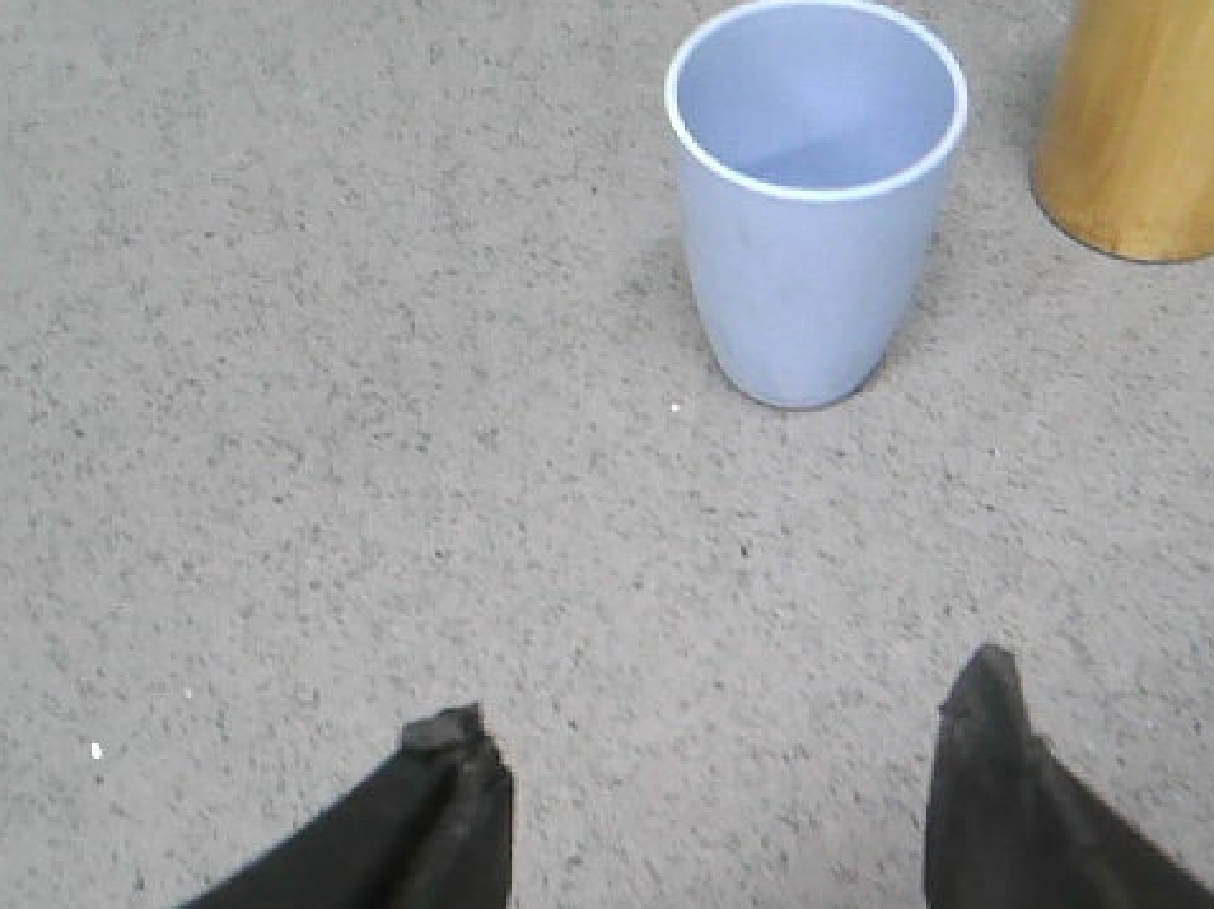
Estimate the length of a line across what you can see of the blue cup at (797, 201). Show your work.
True size: about 6.9 cm
Edges: (686, 216), (948, 181)
Apparent size = sqrt((948 - 686)^2 + (216 - 181)^2) = 264 px
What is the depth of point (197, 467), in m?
0.389
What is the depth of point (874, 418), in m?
0.399
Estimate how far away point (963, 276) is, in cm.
43.2
